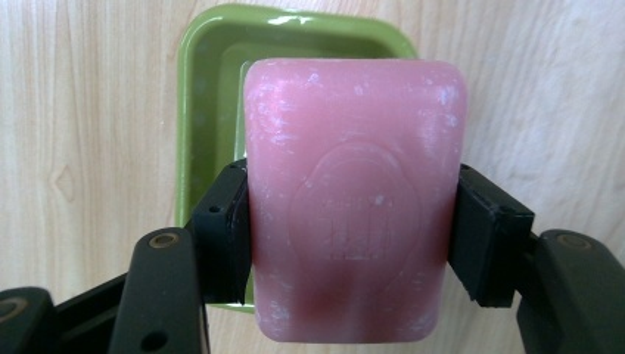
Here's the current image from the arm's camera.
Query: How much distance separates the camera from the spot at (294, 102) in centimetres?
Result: 6.7 cm
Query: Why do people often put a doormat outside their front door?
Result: It lets people wipe dirt and moisture off their shoes before going inside.
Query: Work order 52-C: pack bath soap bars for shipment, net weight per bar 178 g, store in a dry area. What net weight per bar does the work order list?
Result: 178 g
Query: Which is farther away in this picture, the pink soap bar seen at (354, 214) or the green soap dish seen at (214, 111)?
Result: the green soap dish
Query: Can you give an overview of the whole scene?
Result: Seen from above, a pink rectangular bar with whitish scuffs is held between two black gripper jaws. Behind it is a green dish with rounded corners, resting on a pale wood-grain surface.
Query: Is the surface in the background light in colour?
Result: Yes, it is.
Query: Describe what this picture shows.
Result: A black gripper holds a pink bar of soap above a green dish on a light wood-grain surface.
